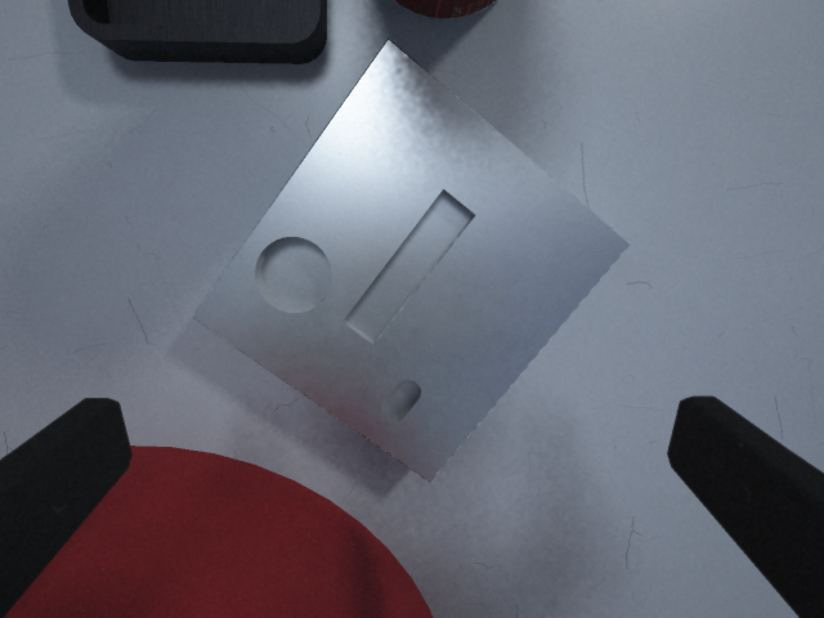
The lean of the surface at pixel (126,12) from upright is 90°.
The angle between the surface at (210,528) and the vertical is 4°.
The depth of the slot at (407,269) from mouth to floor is 0.5cm.
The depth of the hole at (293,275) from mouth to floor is 0.8cm.
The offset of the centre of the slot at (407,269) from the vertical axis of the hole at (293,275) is 3.5cm.
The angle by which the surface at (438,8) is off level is 90°.
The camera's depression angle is 79°.
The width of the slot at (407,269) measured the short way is 1.3cm.
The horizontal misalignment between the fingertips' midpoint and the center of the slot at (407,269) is 2.4cm.
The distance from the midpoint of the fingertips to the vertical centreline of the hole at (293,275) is 3.7cm.
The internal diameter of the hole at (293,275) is 2.3cm.
